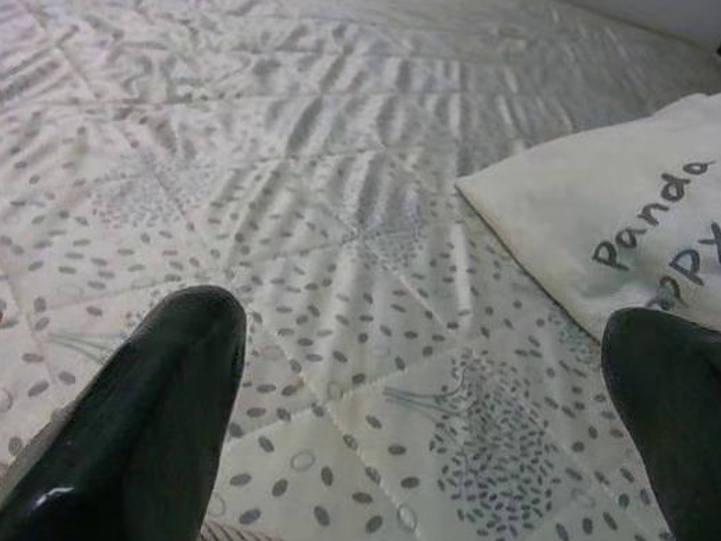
Question: Judging from the image, how far is the spot at (306, 170) from the spot at (490, 191)?
(A) 14.5cm
(B) 4.1cm
(C) 2.2cm
(D) 7.7cm
Answer: A

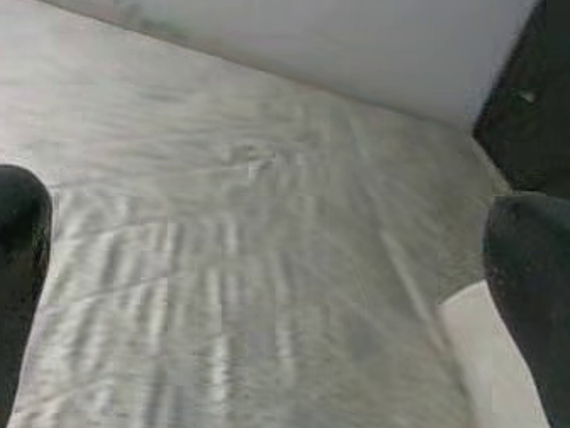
Question: Judging from the image, how far is the spot at (185, 388) from the spot at (371, 391)?
(A) 66.6cm
(B) 37.2cm
(C) 20.7cm
Answer: C

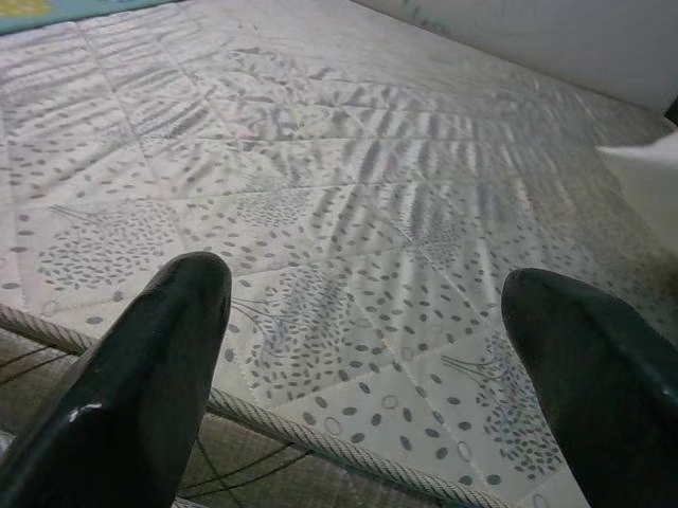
Question: Judging from the image, how far is the spot at (660, 267) from the spot at (321, 332)?
(A) 86.3cm
(B) 24.4cm
(C) 45.9cm
(D) 162.3cm
Answer: C

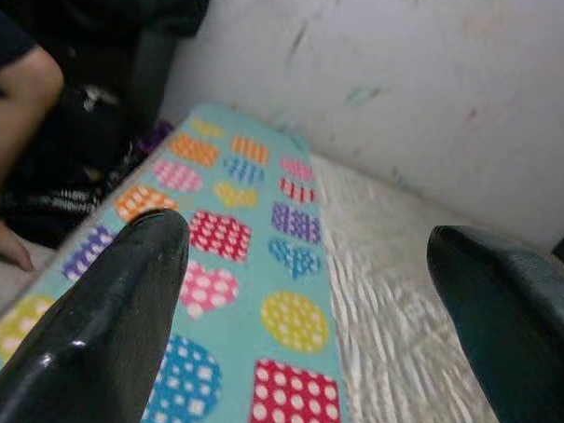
Question: Judging from the image, how far is the spot at (97, 197) from the spot at (154, 175)?
(A) 18.2cm
(B) 35.7cm
Answer: B

